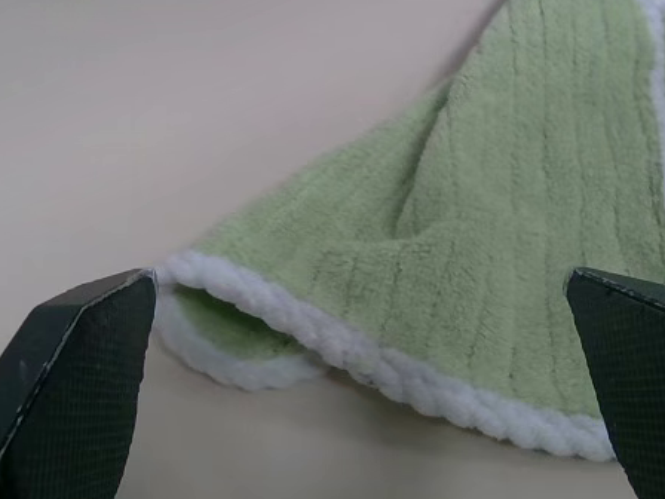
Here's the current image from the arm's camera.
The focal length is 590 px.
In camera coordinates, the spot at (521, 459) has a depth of 14 cm.
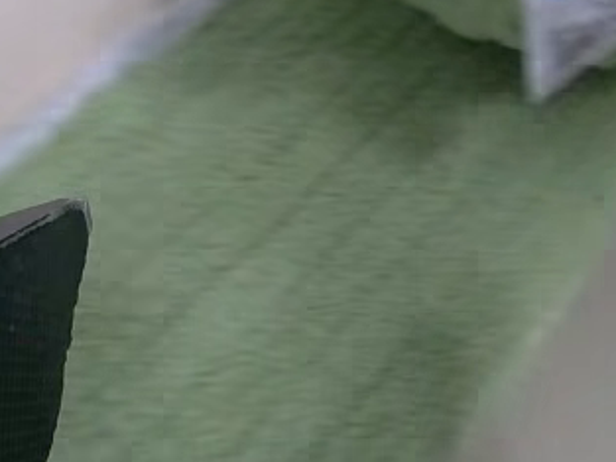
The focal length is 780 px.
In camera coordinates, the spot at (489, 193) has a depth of 16 cm.
